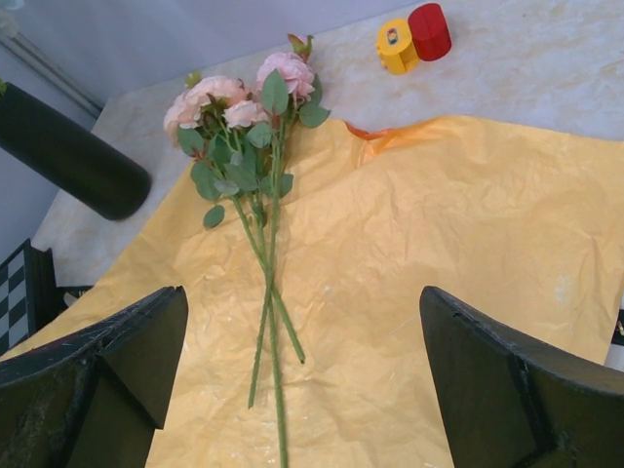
Given the surface at [172, 54] and the surface at [201, 91], the farther one from the lens is the surface at [172, 54].
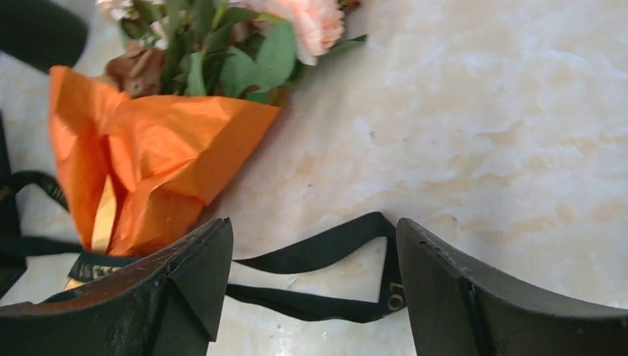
Given the surface at [510, 334] and the surface at [227, 226], the farther one from the lens is the surface at [227, 226].
